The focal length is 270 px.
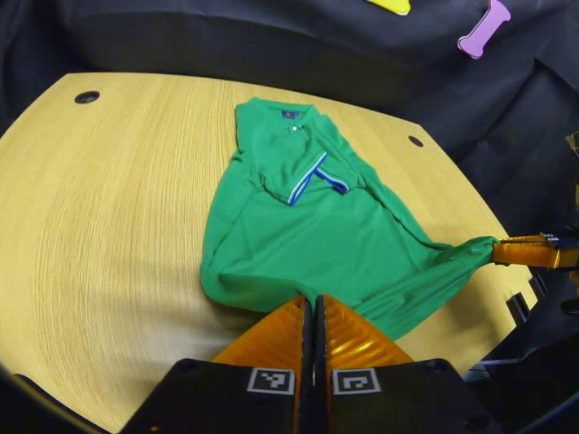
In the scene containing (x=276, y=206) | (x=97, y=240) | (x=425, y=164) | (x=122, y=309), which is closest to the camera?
(x=122, y=309)

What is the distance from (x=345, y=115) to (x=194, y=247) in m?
0.51

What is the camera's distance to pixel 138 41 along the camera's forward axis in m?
0.37

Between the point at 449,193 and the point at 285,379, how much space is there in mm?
560

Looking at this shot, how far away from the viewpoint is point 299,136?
1.389 feet

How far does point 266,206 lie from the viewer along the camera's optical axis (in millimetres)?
310

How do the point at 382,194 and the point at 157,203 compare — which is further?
the point at 382,194

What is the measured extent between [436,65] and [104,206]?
836 millimetres

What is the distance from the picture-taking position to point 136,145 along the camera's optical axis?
314 millimetres

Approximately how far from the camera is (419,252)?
333mm

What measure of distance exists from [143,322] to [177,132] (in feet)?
1.01

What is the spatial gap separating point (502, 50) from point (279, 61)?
0.76m

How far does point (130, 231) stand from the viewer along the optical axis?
237mm

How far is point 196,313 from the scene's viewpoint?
211 millimetres

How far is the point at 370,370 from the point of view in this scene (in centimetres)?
6.9

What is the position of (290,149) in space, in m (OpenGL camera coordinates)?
(0.000, 0.118, -0.389)

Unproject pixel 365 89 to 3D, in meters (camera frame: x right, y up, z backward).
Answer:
(0.197, 0.387, -0.597)

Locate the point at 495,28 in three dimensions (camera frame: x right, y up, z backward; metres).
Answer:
(0.608, 0.637, -0.384)

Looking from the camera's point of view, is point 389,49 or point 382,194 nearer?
point 382,194

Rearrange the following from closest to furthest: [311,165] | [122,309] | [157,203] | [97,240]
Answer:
[122,309]
[97,240]
[157,203]
[311,165]

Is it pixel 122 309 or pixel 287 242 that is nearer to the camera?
pixel 122 309

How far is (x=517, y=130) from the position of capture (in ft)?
2.21

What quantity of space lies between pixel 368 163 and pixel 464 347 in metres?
0.39
